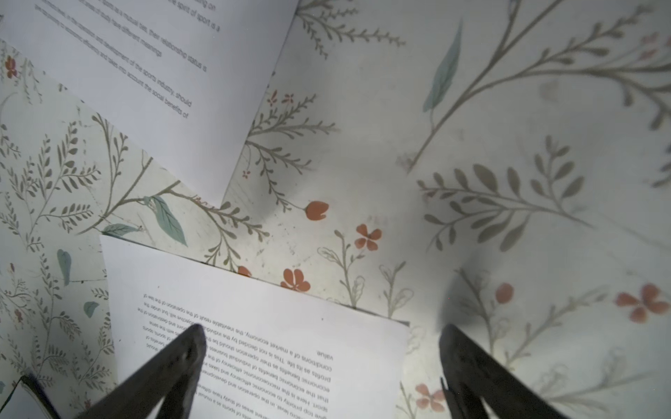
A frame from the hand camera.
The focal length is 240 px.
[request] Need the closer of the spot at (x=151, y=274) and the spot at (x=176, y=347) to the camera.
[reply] spot at (x=176, y=347)
